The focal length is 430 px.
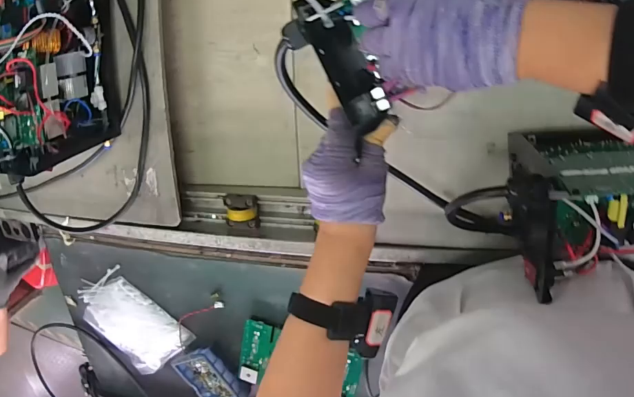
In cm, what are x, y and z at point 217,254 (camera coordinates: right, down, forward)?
(-16.4, 9.2, 67.9)

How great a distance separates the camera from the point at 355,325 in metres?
0.39

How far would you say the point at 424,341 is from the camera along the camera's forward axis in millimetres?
360

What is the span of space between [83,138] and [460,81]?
0.57m

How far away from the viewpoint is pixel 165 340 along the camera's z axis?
795 mm

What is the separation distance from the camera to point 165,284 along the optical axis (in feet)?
2.41

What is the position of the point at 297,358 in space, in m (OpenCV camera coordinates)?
(-0.020, 0.143, 0.363)

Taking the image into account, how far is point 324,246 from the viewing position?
0.40 metres

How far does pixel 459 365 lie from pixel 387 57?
23.5cm

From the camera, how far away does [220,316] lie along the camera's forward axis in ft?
2.40

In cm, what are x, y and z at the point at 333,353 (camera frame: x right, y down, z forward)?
(1.3, 14.1, 37.1)

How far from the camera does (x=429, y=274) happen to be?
57.7 centimetres

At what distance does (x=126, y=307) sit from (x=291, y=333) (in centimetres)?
55.3

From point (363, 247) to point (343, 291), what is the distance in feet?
0.15

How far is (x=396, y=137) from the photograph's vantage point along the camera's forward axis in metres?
0.54

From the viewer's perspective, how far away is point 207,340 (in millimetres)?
756

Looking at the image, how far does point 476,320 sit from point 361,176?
0.530 ft

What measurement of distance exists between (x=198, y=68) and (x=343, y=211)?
44.3cm
